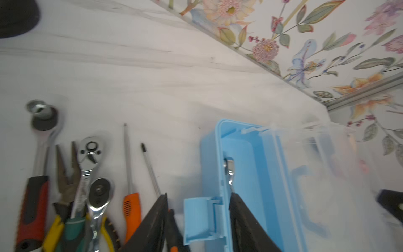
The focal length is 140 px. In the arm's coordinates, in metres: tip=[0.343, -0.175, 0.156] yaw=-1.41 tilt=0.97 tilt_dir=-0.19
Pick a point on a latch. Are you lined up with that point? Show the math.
Latch: pixel (200, 217)
Where the gripper would land if lowered vertically: (154, 197)
Offset right in the image ~ 0.056 m
Offset up in the image ~ -0.024 m
Image right, in the arm's axes = (cos(yaw), sin(yaw)) = (cos(-1.41), sin(-1.41)) = (0.160, -0.987)
Image up, in the arm's axes = (-sin(yaw), cos(yaw)) = (0.987, 0.160)
Move = offset right * image right + offset up * image up = 0.056 * (0.160, -0.987) + (-0.024) * (0.987, 0.160) = (-0.015, -0.059) m
Target = tip + move = (0.343, -0.175) + (-0.015, -0.059) = (0.328, -0.234) m
Distance to move = sqrt((-0.015)**2 + (-0.059)**2) = 0.061 m
Lined up (within 0.02 m)? 0.061 >= 0.02, so no
